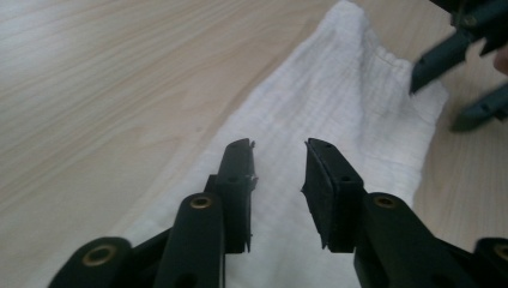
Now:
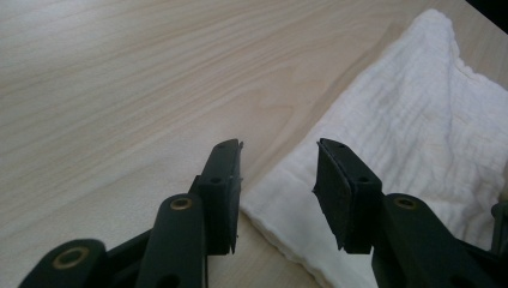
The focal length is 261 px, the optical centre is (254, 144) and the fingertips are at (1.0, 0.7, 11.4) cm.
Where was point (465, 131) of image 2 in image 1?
[384, 127]
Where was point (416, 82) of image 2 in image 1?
[324, 83]
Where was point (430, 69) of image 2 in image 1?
[341, 66]
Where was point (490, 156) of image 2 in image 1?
[409, 150]
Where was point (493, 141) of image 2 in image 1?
[413, 132]
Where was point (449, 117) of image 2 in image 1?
[362, 115]
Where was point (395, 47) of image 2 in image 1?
[298, 50]
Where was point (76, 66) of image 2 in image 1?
out of view
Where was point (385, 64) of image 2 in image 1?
[282, 72]
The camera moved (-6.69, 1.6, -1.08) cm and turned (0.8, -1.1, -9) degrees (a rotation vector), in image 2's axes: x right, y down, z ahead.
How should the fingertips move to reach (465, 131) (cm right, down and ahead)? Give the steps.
Same point in image 1: (384, 127)
Lens distortion: small
With the camera's turn undone = (384, 127) rotated by (-0.8, 1.1, 9) degrees = (391, 152)
Shift in x = 391 - 465 = -74 px
Pixels from centre = 391 - 254 = 137 px
Depth = (focal length · move right - pixels from centre · move ahead) / shift = (261 · (-6.69) - 137 · (-1.08)) / (-74) = (-1746.09 - (-147.96)) / (-74) = -1598.13 / (-74) = 21.6 cm
Right of the camera ≈ 17.7 cm
Down from the camera ≈ -1.1 cm
From the fingertips = (right, down, depth) - fingertips = (17.7, -1.1, 21.6) - (1.0, 0.7, 11.4) = (16.7, -1.8, 10.2) cm
Between the fingers? no
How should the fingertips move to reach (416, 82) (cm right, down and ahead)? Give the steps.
Same point in image 1: (324, 83)
Lens distortion: small
With the camera's turn undone = (324, 83) rotated by (-0.8, 1.1, 9) degrees = (338, 99)
Shift in x = 338 - 416 = -78 px
Pixels from centre = 338 - 254 = 84 px
Depth = (focal length · move right - pixels from centre · move ahead) / shift = (261 · (-6.69) - 84 · (-1.08)) / (-78) = (-1746.09 - (-90.72)) / (-78) = -1655.37 / (-78) = 21.2 cm
Right of the camera ≈ 13.3 cm
Down from the camera ≈ -5.1 cm
From the fingertips = (right, down, depth) - fingertips = (13.3, -5.1, 21.2) - (1.0, 0.7, 11.4) = (12.3, -5.8, 9.8) cm
Between the fingers? no
